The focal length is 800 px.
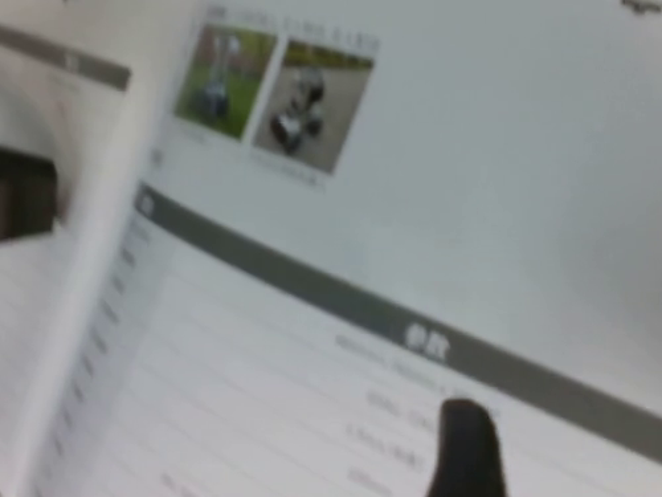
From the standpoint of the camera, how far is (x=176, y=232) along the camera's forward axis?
0.21 meters

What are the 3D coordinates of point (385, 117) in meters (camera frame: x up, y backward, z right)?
(0.029, -0.179, 0.012)

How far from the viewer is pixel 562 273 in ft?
0.50

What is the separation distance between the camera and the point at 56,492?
0.23m

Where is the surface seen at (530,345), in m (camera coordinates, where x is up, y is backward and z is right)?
(-0.019, -0.155, 0.038)

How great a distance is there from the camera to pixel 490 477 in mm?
92

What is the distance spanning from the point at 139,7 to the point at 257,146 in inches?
2.56

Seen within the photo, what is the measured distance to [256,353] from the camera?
0.634 ft

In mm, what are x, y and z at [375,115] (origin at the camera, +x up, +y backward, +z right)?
(30, -181, 10)

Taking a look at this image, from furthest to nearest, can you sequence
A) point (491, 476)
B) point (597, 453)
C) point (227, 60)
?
1. point (227, 60)
2. point (597, 453)
3. point (491, 476)

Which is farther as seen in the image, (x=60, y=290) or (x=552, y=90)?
(x=60, y=290)

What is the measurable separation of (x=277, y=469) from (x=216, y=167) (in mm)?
77

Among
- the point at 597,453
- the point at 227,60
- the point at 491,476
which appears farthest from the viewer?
the point at 227,60

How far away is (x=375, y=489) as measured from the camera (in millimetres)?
171

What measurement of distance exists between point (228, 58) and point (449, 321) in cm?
9.4

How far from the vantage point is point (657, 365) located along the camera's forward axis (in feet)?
0.47

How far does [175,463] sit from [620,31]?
0.14 m

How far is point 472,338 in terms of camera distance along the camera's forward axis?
162 mm

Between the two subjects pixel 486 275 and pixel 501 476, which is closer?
pixel 501 476

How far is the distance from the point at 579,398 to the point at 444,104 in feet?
0.22

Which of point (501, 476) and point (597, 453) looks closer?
point (501, 476)

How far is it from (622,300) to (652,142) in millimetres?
29

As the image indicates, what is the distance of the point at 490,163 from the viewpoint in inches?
6.42
